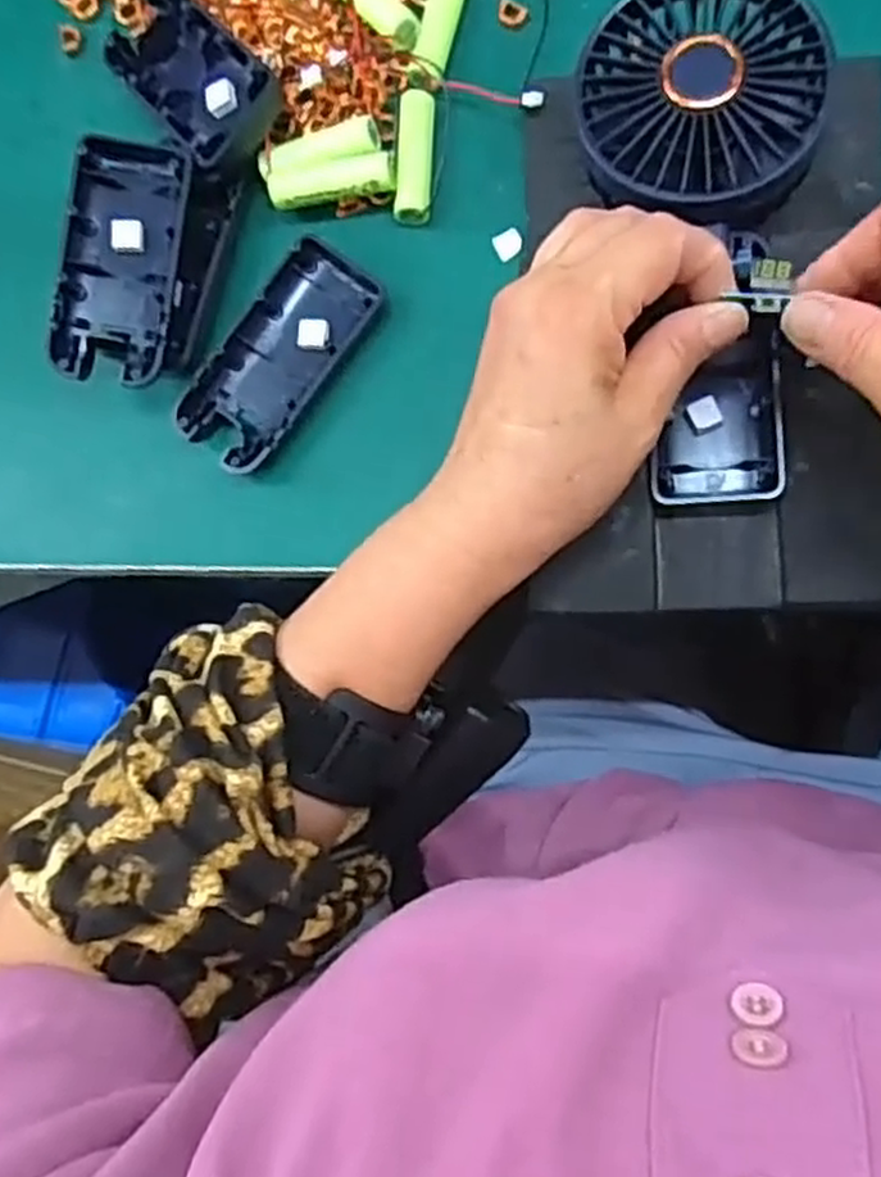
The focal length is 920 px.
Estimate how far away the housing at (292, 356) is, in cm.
36.8
